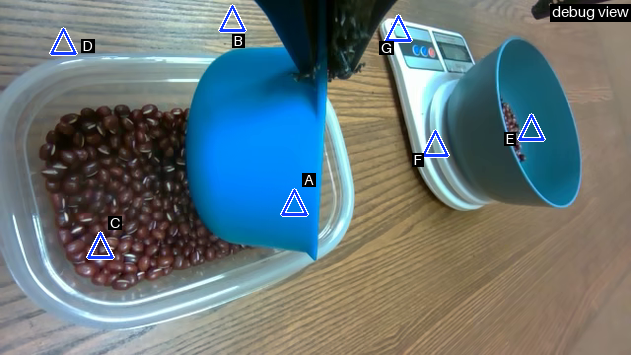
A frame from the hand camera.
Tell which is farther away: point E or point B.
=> point E
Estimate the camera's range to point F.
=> 12.5 inches
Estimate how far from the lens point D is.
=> 7.4 inches
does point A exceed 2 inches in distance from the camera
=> yes
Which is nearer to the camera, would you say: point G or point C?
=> point C
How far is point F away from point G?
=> 5.3 inches
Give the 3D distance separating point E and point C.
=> 17.0 inches
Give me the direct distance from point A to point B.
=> 8.3 inches
